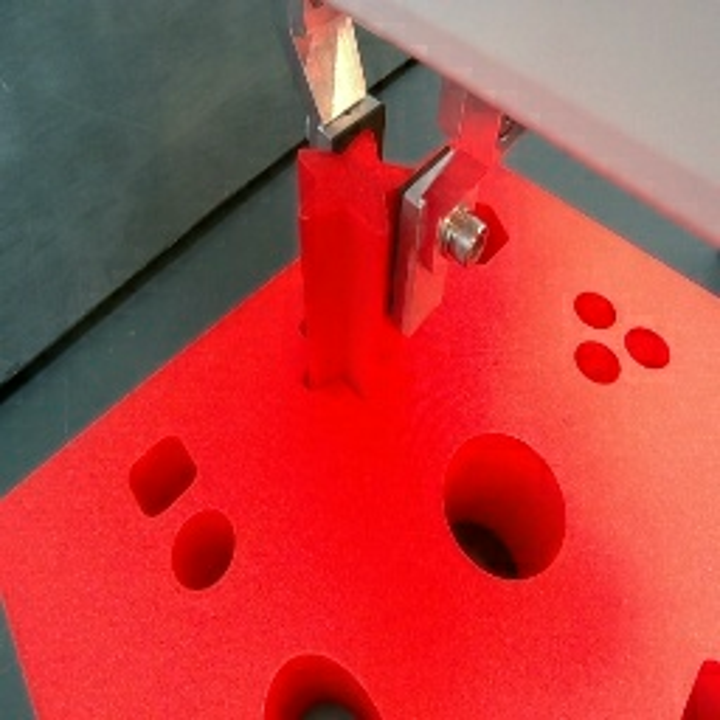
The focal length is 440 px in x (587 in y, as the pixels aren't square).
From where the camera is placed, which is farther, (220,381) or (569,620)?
(220,381)

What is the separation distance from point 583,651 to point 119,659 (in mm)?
119

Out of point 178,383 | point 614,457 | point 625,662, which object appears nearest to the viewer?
point 625,662

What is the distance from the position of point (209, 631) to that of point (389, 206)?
9.5 cm

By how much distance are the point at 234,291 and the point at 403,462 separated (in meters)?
0.149

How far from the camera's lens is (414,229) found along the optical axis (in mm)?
111

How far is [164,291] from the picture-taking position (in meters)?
0.252

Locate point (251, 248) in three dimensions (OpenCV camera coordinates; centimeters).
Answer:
(-6.0, -5.2, 26.6)

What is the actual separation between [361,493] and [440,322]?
57 millimetres

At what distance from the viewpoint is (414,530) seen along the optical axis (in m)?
0.126

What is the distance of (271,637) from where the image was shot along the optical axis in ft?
0.373

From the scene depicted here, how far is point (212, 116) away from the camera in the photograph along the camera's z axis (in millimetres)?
271

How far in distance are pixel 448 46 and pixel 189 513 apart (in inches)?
4.46

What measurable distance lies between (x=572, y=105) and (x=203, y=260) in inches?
9.13

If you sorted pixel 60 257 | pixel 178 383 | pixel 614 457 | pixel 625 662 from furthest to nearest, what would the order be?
pixel 60 257 > pixel 178 383 > pixel 614 457 > pixel 625 662

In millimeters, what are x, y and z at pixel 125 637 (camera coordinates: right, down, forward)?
(-60, 55, 116)

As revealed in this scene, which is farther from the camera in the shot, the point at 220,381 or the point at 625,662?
the point at 220,381

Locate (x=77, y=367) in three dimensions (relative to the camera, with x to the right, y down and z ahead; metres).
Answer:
(-0.142, 0.002, 0.226)

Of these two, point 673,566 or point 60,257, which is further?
point 60,257

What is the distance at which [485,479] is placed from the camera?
5.86 inches

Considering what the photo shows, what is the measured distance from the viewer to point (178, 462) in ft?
0.493

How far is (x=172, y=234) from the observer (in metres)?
0.259

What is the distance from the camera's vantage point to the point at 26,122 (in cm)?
21.9
